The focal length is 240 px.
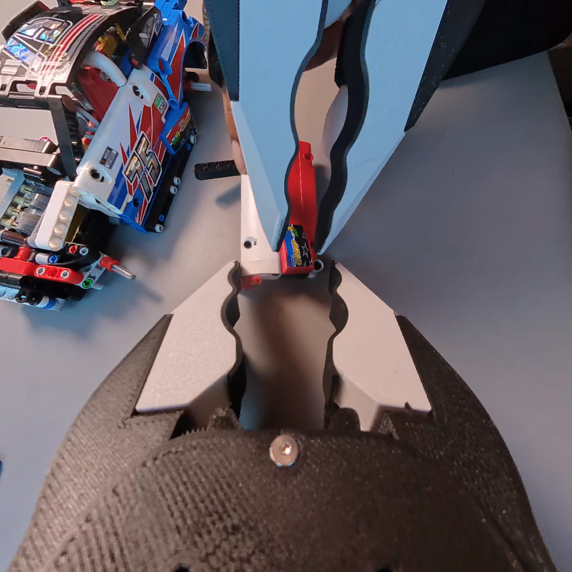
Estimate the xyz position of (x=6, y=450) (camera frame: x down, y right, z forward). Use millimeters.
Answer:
(93, -158, 136)

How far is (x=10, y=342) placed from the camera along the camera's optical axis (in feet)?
0.507

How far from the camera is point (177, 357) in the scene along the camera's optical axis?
2.94 inches

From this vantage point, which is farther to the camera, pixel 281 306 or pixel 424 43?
pixel 281 306

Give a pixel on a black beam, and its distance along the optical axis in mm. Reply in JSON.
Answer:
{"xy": [216, 168], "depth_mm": 168}

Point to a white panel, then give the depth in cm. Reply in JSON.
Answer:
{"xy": [258, 253], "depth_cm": 14.0}

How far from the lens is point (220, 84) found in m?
0.115

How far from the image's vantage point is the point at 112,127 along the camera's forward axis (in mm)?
140

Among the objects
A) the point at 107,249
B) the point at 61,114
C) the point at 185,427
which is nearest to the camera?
the point at 185,427

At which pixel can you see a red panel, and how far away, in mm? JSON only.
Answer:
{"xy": [301, 192], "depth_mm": 155}

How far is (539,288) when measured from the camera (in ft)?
0.468

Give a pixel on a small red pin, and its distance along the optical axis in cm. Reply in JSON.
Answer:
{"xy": [250, 281], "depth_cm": 14.1}

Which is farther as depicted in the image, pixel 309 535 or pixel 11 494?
pixel 11 494

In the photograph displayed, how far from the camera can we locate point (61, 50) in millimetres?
125

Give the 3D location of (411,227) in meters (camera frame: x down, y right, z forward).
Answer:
(-0.039, 0.084, 0.160)

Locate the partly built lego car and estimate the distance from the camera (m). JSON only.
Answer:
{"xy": [124, 155], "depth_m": 0.144}

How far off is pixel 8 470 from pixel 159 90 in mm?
245

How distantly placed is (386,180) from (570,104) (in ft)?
0.603

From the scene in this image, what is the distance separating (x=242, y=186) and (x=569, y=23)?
0.285m

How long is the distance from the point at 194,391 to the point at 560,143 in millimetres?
275

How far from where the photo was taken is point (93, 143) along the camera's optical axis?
13.5 cm

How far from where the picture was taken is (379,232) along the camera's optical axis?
0.161 meters
